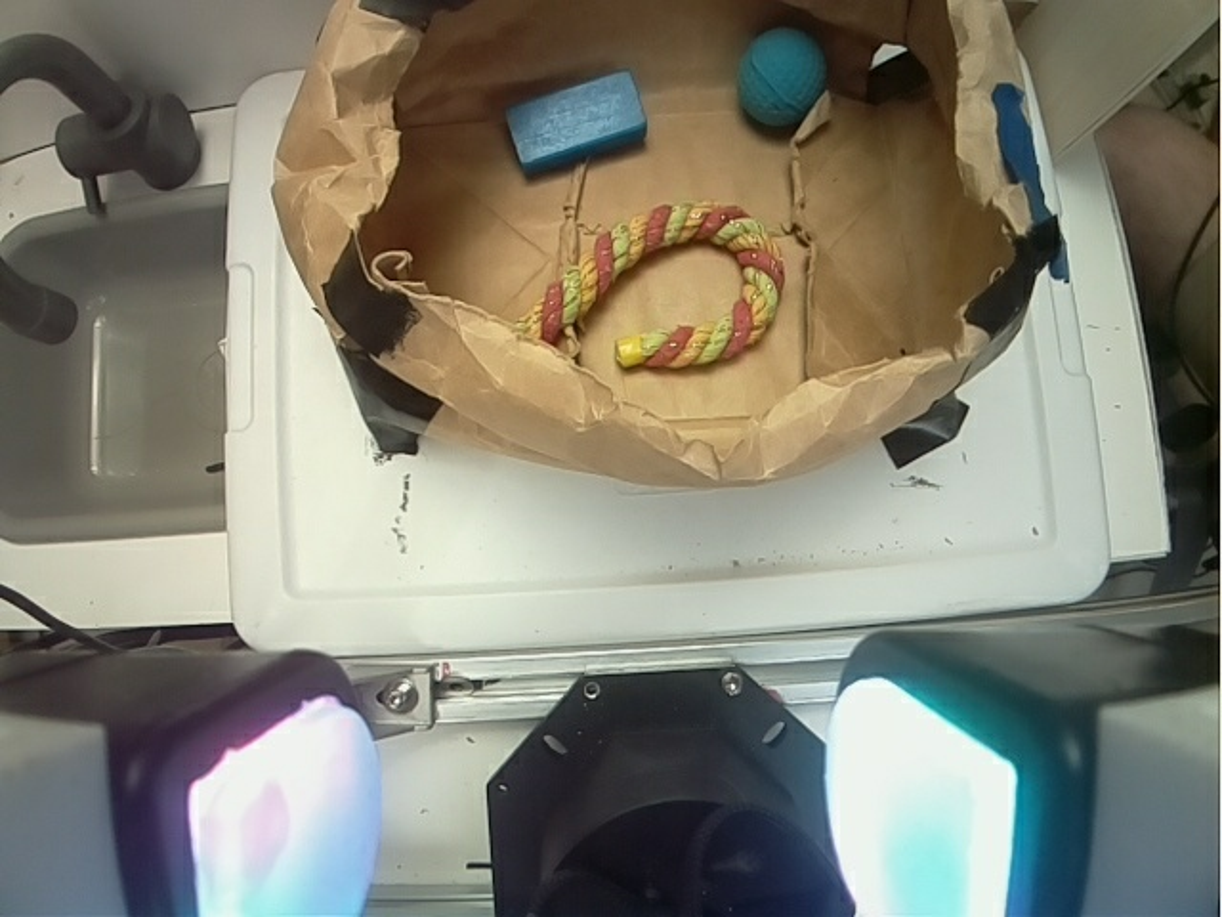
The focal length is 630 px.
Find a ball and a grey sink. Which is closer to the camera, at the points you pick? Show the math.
Ball: pixel (781, 77), depth ≈ 26.0 cm
Grey sink: pixel (98, 400), depth ≈ 31.6 cm
Depths: 26.0 < 31.6
Answer: ball
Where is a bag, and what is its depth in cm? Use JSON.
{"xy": [575, 411], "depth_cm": 16.5}
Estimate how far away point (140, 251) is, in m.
0.315
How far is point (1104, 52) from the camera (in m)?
0.240
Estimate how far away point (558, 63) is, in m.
0.286
